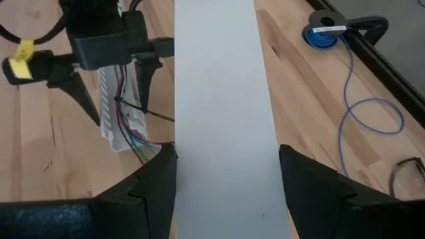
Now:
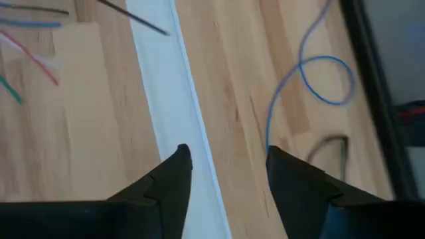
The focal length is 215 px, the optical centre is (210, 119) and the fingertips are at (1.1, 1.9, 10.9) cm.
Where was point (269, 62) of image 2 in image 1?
[324, 114]
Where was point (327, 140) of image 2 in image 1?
[399, 164]
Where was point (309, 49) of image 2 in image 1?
[351, 96]
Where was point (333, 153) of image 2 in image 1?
[410, 175]
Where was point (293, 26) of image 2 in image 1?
[333, 85]
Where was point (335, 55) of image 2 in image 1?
[375, 96]
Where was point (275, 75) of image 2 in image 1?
[333, 122]
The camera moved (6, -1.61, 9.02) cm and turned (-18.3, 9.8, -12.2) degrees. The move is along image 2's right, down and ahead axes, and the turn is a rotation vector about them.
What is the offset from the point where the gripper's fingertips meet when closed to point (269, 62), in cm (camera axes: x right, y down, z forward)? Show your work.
Match in image 1: (324, 114)
Lens distortion: small
Corrected for the turn = (324, 114) rotated by (18.3, -9.8, 12.2) degrees = (290, 66)
Shift in x = 290 - 269 = 21 px
Pixels from centre = 290 - 210 = 80 px
Depth = (focal length * move right - pixels from centre * move ahead) / shift = (215 * 6 - 80 * 9.02) / 21 = (1290 - 721.6) / 21 = 568.4 / 21 = 27.1 cm
Right of the camera: about 7.5 cm
Down from the camera: about -7.3 cm
From the fingertips = (right, down, depth) - fingertips = (7.5, -7.3, 27.1) - (1.1, 1.9, 10.9) = (6.4, -9.2, 16.2) cm
Between the fingers? no
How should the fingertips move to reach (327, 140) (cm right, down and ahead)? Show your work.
Match in image 1: (399, 164)
Lens distortion: small, but the parallax is too slight for a reliable depth
Depth: about 26.8 cm
Right of the camera = (x - centre x) * depth / focal length = (327 - 210) * 26.8 / 215 = 14.6 cm
Down from the camera = (y - centre y) * depth / focal length = (140 - 119) * 26.8 / 215 = 2.6 cm
From the fingertips = (right, down, depth) - fingertips = (14.6, 2.6, 26.8) - (1.1, 1.9, 10.9) = (13.5, 0.7, 15.9) cm
Between the fingers? no
